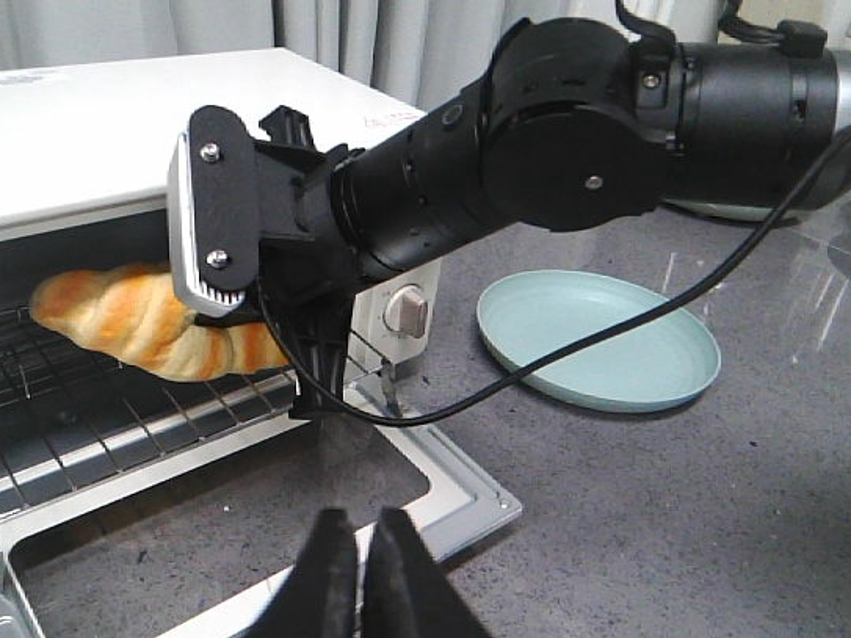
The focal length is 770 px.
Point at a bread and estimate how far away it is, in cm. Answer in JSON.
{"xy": [123, 312], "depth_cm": 41.0}
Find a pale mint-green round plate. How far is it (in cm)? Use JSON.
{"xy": [655, 367], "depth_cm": 64.2}
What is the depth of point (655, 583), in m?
0.46
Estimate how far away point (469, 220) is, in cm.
29.5
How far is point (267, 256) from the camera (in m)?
0.34
